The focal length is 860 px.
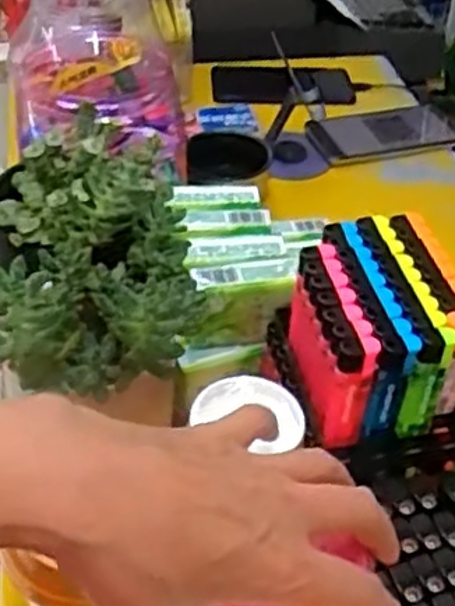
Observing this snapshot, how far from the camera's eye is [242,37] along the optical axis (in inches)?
42.16

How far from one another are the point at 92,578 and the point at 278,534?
0.223ft

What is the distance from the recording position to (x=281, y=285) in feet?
1.821

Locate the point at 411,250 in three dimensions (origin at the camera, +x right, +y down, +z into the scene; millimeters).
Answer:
(105, -30, 490)

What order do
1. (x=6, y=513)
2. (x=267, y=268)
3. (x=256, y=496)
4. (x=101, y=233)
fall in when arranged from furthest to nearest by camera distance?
(x=267, y=268)
(x=101, y=233)
(x=256, y=496)
(x=6, y=513)

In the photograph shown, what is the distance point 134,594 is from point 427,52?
97.7 centimetres

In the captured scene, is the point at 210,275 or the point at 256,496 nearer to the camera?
the point at 256,496

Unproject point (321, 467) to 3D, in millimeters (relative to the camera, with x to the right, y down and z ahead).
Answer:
(39, 67, 362)

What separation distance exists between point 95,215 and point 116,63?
281mm

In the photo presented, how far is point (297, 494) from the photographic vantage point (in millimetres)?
332

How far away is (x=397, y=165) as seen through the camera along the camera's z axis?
0.844m

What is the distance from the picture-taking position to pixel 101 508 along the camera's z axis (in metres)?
0.276

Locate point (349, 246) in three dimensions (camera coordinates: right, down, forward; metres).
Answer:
(0.070, -0.033, 0.493)

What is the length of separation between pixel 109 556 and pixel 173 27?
68.7cm

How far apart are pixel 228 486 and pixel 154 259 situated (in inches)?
8.09

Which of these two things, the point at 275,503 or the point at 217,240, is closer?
the point at 275,503

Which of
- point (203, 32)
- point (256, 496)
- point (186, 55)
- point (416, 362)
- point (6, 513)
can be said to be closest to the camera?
point (6, 513)

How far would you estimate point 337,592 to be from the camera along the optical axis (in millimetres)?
328

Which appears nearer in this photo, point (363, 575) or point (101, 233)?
point (363, 575)

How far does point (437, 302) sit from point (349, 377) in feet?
0.219

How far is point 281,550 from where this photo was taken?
0.310 metres

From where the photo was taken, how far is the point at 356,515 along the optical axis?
1.149ft

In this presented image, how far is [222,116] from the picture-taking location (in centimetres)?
83.2
